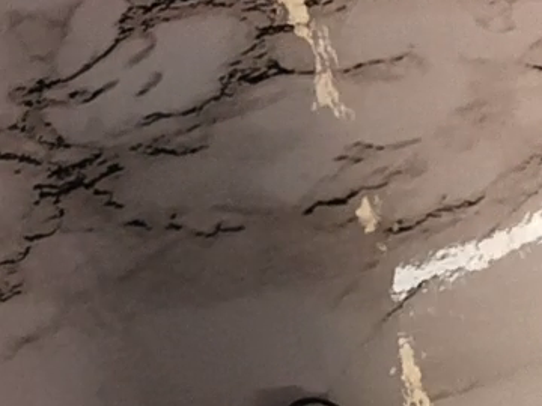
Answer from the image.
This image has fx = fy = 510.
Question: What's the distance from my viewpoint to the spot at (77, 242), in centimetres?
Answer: 7.9 centimetres.

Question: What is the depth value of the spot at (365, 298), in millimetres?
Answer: 82 millimetres.

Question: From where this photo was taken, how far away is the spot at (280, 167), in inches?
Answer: 3.0 inches.

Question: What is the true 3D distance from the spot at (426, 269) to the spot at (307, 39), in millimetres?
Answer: 42 millimetres.

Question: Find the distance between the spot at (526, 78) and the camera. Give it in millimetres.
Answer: 75 millimetres.

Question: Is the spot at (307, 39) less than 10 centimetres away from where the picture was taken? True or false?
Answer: True.

